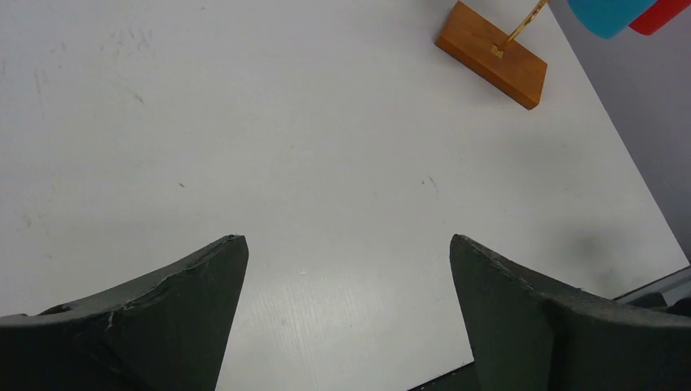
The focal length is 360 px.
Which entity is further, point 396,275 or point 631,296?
point 631,296

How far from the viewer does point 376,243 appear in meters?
0.43

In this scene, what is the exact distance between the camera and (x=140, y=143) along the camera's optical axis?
38.2cm

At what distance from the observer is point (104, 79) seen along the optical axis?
1.293 feet

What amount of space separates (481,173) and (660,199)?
46.4 centimetres

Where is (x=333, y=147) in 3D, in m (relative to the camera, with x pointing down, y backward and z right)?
(-0.069, -0.461, -0.022)

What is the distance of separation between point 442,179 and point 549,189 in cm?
20.3

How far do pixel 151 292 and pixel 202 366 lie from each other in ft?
0.12

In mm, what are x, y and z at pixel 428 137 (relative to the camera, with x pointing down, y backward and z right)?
(-92, -522, 114)

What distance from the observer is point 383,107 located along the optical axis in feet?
1.69

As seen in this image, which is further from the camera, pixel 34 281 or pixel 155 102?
pixel 155 102

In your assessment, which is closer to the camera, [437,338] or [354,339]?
[354,339]

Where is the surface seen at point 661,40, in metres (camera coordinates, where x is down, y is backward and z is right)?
(-0.316, -0.692, 0.615)

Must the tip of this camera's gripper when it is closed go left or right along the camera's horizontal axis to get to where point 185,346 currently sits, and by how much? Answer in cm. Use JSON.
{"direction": "left", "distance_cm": 4.4}

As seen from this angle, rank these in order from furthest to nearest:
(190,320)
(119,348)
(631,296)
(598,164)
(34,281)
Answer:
(598,164), (631,296), (34,281), (190,320), (119,348)

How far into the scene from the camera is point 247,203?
0.40 metres

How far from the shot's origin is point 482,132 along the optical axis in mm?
564

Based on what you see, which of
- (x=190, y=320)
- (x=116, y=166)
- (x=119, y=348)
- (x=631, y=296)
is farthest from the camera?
(x=631, y=296)

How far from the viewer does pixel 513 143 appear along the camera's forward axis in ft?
1.90

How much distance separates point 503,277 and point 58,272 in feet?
1.25

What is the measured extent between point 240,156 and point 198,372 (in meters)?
0.34

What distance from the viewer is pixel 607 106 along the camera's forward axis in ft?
2.58

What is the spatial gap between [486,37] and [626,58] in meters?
0.37

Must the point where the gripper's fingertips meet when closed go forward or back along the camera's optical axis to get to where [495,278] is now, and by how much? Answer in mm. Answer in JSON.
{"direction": "back", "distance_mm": 47}

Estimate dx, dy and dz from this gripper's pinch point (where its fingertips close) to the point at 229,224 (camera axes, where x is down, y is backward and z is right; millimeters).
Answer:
(8, -234, -130)

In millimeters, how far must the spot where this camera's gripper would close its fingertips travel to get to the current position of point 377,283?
280

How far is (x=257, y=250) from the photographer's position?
0.38 meters
